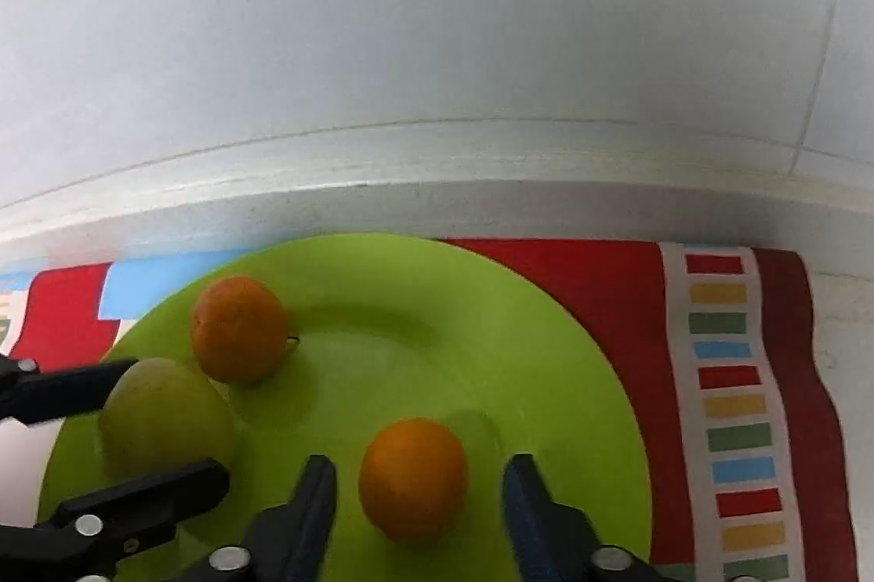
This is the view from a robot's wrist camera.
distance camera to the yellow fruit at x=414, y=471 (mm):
126
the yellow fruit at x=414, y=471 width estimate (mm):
30
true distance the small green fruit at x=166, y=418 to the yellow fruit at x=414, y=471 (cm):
7.6
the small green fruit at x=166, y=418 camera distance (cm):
13.0
